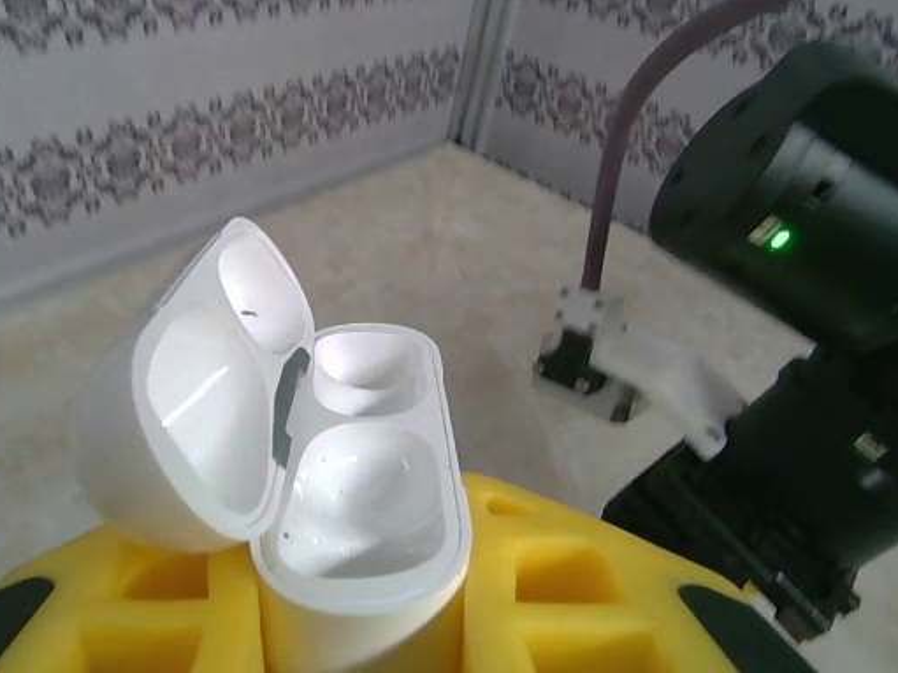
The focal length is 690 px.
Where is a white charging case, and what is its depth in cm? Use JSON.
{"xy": [232, 426], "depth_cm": 7.0}
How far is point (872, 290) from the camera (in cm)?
17.3
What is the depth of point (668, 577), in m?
0.063
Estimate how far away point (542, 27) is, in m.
0.771
